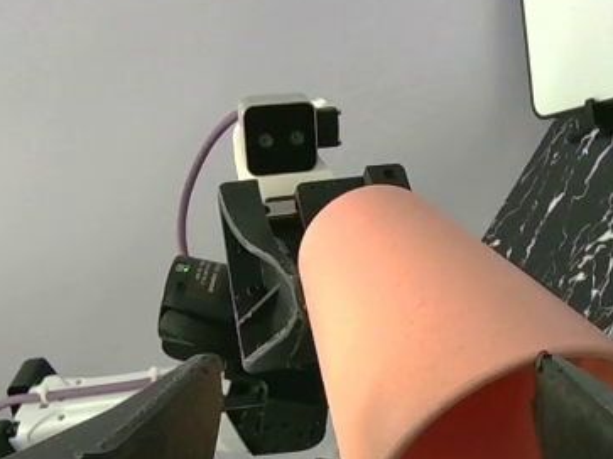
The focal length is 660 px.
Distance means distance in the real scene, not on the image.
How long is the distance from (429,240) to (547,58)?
0.670 meters

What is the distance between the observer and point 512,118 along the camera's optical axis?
0.875 m

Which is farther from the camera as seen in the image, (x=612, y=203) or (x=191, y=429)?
(x=612, y=203)

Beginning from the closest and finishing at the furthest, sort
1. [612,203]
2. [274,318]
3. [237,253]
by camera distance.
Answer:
[274,318] → [237,253] → [612,203]

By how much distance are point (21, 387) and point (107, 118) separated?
361mm

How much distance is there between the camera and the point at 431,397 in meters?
0.142

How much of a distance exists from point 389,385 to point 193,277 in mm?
275

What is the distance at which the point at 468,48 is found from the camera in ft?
2.798

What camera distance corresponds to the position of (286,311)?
28.8 centimetres

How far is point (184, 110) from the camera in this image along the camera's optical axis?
2.659 feet

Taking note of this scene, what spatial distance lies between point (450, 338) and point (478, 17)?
778 mm

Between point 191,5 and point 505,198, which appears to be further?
point 505,198

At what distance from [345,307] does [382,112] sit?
674 mm

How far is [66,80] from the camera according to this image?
0.787 meters

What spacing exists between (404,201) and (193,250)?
613 mm

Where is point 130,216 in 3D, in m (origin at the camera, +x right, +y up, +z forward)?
(-0.207, 0.014, 0.818)

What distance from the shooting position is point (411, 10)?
0.834m

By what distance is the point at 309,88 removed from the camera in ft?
2.719

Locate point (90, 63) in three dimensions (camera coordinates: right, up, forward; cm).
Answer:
(-24.0, 18.5, 78.8)

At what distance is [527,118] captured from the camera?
878 millimetres

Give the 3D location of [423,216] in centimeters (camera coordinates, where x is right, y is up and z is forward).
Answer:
(4.1, 0.4, 22.9)

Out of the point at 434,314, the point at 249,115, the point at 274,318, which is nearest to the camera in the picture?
the point at 434,314
